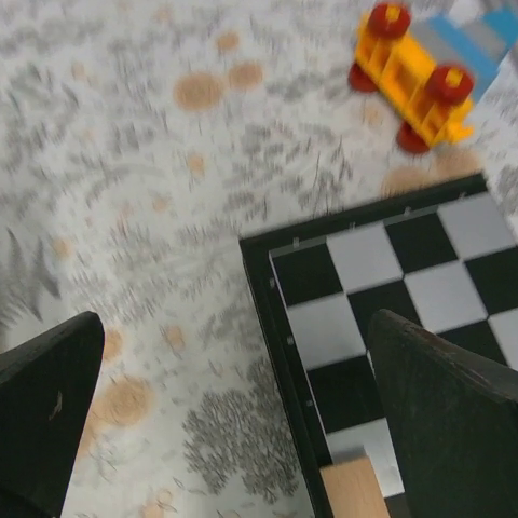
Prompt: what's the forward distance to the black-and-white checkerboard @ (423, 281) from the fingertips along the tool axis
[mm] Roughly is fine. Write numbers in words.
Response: eighty-three millimetres

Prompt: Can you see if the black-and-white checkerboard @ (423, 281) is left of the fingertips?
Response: no

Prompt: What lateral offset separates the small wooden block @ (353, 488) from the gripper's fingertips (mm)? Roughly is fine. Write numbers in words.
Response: right fifty-seven millimetres

